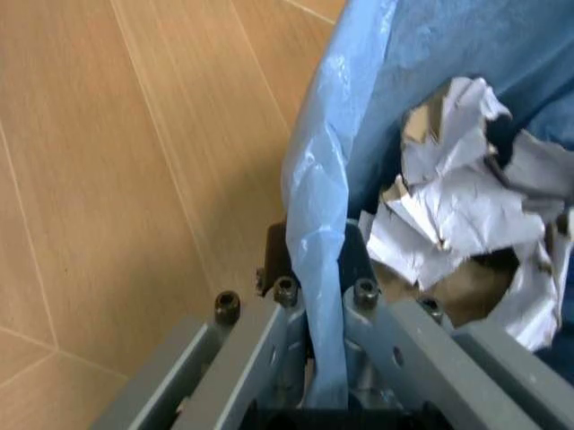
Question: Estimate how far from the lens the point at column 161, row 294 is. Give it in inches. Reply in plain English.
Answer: The distance between the lens and the point at column 161, row 294 is 12.1 inches.

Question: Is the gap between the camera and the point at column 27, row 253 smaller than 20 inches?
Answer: Yes.

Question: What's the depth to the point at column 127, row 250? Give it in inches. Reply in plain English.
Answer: Looking through the camera, the point at column 127, row 250 is about 12.1 inches away.

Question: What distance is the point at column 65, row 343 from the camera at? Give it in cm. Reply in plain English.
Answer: Relative to the camera, the point at column 65, row 343 sits at a depth of 28.2 centimetres.

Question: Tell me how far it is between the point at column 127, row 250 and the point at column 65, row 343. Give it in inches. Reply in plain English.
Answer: Straight-line distance, the point at column 127, row 250 to the point at column 65, row 343: 3.4 inches.

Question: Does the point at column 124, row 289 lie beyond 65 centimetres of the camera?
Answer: No.

